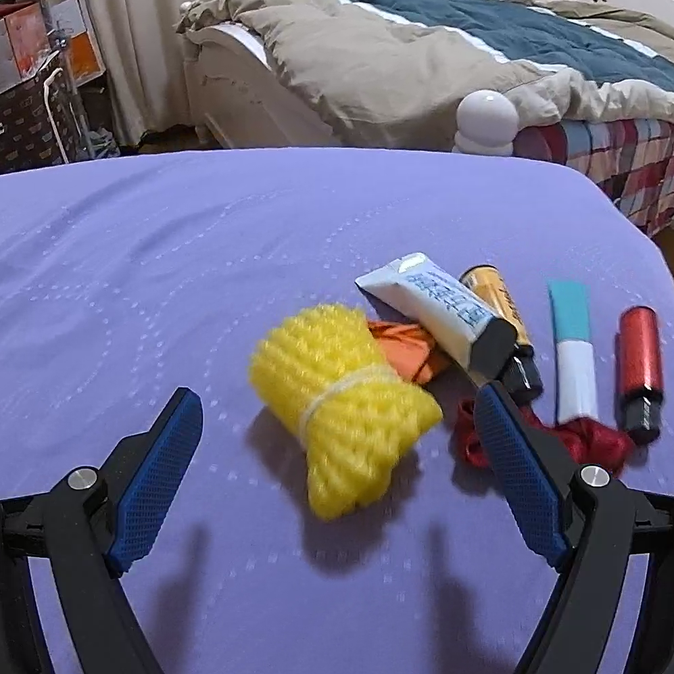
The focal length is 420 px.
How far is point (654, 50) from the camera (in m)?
1.073
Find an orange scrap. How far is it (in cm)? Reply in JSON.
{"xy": [405, 346], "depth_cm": 17.2}
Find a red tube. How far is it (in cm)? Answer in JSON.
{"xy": [639, 364], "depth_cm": 15.2}
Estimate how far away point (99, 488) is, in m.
0.066
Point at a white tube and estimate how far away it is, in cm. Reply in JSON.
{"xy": [432, 303], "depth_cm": 17.1}
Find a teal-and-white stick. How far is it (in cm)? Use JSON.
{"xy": [570, 351], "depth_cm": 17.4}
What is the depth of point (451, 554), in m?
0.123
